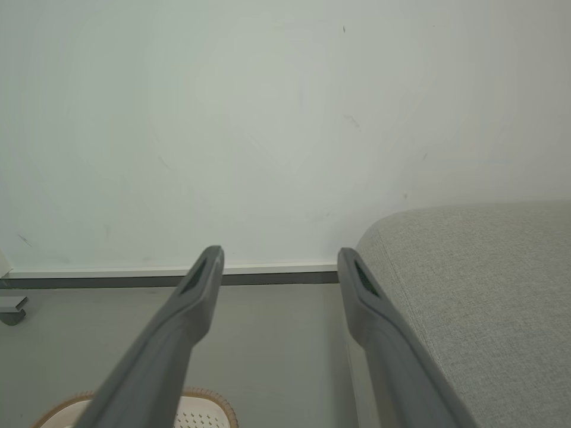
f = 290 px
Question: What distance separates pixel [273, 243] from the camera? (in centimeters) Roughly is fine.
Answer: 76 cm

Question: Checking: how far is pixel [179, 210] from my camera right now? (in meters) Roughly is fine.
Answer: 0.73 m

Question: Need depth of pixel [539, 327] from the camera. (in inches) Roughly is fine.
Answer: 9 in

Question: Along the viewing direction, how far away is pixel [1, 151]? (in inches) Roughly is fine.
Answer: 27 in

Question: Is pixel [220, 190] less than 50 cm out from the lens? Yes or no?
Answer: no

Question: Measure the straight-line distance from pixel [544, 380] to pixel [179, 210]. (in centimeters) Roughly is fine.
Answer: 72 cm

